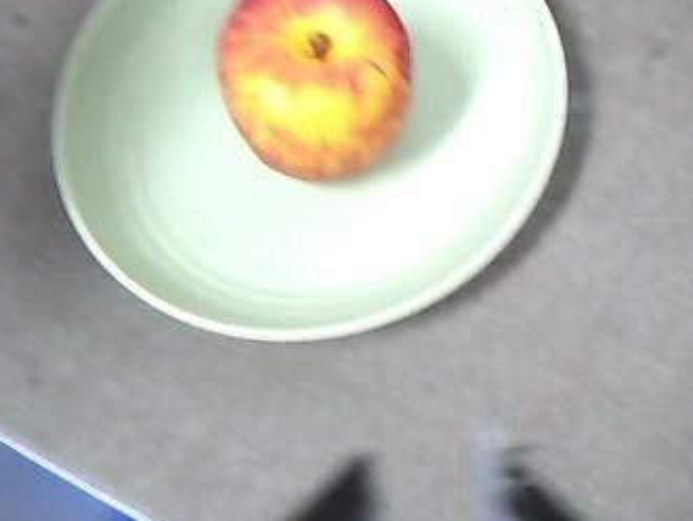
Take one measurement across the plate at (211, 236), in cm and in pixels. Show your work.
Real span ~ 19.9 cm
Edges: (53, 109), (565, 109)
Apparent span = 565 - 53 = 512 px
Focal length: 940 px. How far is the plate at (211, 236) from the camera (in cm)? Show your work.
Distance from the camera = focal length * real span / apparent span = 940 * 19.9 / 512 = 36.5 cm
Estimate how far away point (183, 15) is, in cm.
40.2
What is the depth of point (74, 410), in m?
0.358
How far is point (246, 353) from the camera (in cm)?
36.0
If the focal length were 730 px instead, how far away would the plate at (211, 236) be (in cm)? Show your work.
Distance from the camera = focal length * real span / apparent span = 730 * 19.9 / 512 = 28.4 cm
